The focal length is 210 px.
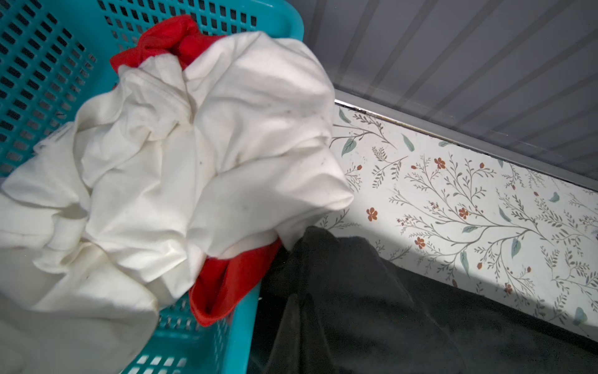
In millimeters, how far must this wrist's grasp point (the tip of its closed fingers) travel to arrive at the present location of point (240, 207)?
63

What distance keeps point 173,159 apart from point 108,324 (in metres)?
0.14

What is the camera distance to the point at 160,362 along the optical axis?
179mm

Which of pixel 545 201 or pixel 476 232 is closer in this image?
pixel 476 232

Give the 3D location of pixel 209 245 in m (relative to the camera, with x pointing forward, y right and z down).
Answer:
(0.155, -0.066, 0.040)

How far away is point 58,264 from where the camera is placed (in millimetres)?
163

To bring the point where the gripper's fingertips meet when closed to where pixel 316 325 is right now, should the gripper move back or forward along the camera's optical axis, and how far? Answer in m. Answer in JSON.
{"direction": "back", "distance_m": 0.021}

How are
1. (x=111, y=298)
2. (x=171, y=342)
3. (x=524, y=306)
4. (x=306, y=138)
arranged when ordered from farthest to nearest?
(x=524, y=306) → (x=171, y=342) → (x=111, y=298) → (x=306, y=138)

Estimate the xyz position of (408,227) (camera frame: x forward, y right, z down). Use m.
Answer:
(0.283, 0.148, 0.051)

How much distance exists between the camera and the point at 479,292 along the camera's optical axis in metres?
0.28

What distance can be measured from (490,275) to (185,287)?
37.9 centimetres

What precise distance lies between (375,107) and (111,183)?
35.4 centimetres

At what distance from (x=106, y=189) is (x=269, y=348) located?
0.18 m

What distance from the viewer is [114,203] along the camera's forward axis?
0.574ft

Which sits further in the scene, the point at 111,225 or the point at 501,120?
the point at 501,120

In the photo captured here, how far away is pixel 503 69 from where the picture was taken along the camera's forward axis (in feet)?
0.89

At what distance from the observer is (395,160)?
0.31 metres

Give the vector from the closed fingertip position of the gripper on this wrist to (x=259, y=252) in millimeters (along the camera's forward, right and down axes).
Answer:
(42, -25, -11)

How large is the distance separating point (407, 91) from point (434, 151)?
0.323 feet

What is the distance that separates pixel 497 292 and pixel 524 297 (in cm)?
4.3

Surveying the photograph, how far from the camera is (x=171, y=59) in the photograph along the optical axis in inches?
7.10

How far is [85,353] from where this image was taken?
0.15 metres

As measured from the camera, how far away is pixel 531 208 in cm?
33.4

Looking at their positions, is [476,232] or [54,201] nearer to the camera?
[54,201]

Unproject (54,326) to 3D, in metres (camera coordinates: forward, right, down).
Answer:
(0.158, -0.185, 0.098)

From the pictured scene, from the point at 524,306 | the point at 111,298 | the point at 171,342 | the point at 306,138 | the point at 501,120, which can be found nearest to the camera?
the point at 306,138

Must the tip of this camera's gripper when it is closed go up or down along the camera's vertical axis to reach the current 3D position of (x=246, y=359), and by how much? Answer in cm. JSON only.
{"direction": "down", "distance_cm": 4.3}
